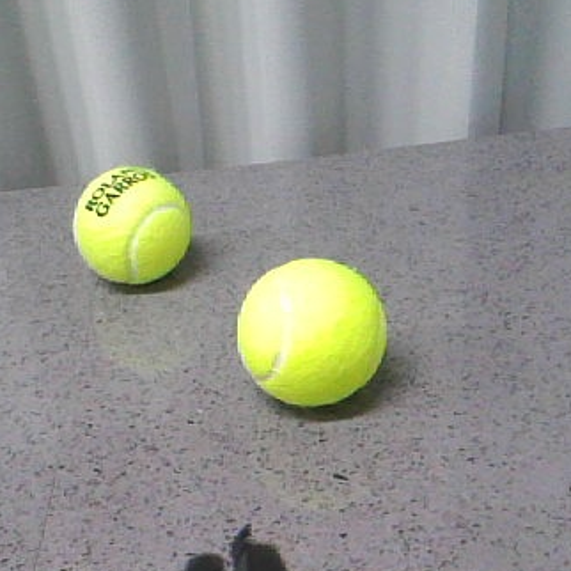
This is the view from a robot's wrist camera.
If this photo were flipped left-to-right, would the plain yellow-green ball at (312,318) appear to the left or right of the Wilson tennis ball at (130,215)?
Left.

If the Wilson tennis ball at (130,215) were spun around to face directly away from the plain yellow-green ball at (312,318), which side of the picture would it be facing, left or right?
Left.

